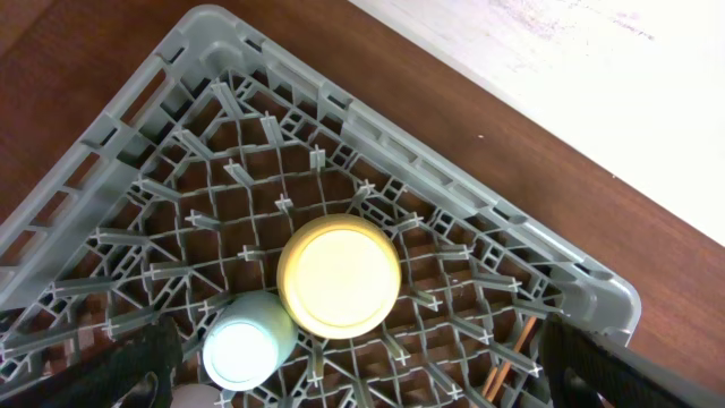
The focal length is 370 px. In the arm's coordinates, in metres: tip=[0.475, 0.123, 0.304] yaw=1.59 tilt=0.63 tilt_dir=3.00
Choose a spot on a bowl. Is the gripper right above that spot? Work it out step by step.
Bowl: pixel (338, 275)
Spot straight below the gripper: (329, 287)
Offset right in the picture ≈ 0.006 m
Offset up in the picture ≈ 0.010 m
Picture right, in the arm's axes = (cos(yaw), sin(yaw)) = (cos(1.59), sin(1.59)) = (-0.019, 1.000)
Picture up, in the arm's axes = (-sin(yaw), cos(yaw)) = (-1.000, -0.019)
Move = offset right · picture right + offset up · picture up = 0.006 · (-0.019, 1.000) + 0.010 · (-1.000, -0.019) = (-0.010, 0.006) m
Target = tip + move = (0.475, 0.123) + (-0.010, 0.006) = (0.465, 0.129) m
Length of the move = √((-0.010)² + 0.006²) = 0.012 m
Lined up (within 0.02 m)? 0.012 < 0.02, so yes
